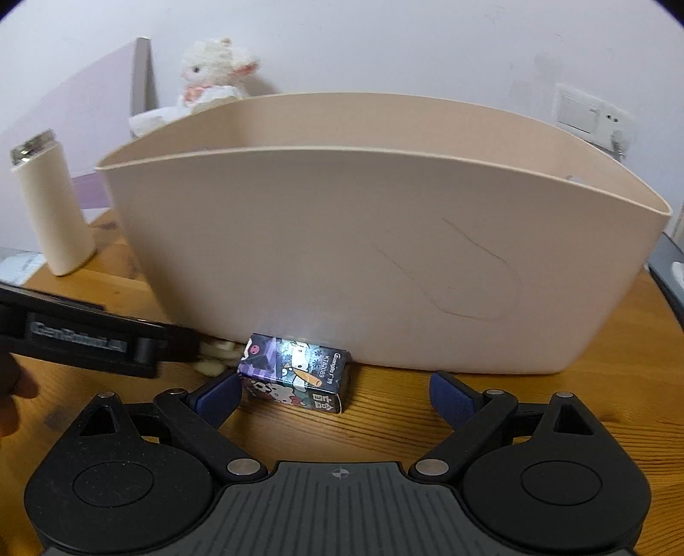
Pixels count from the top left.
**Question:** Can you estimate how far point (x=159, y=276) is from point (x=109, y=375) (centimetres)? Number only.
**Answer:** 8.5

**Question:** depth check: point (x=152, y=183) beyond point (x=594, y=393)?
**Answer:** No

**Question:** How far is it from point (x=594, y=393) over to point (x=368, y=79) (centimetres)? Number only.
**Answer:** 52.2

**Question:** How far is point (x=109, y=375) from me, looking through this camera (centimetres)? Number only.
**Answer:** 16.0

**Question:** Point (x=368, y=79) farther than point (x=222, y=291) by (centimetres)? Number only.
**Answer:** 29.7

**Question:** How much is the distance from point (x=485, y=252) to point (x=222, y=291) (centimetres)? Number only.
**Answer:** 11.0

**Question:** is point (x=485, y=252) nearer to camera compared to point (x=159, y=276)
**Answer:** Yes

